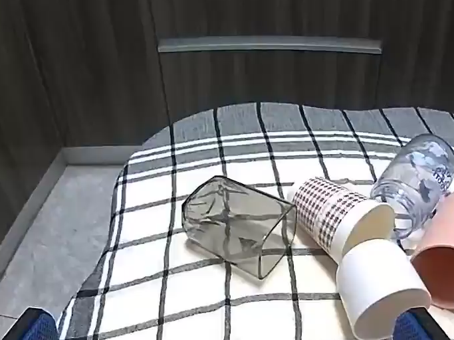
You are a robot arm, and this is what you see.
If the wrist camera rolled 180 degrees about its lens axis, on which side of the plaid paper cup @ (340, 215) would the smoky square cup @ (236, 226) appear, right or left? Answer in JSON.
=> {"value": "right"}
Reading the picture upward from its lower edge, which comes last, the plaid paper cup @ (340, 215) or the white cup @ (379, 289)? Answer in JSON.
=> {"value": "the plaid paper cup"}
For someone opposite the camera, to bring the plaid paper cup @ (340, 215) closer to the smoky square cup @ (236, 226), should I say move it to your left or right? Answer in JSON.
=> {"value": "right"}
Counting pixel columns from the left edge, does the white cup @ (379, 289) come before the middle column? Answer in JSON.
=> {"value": "no"}
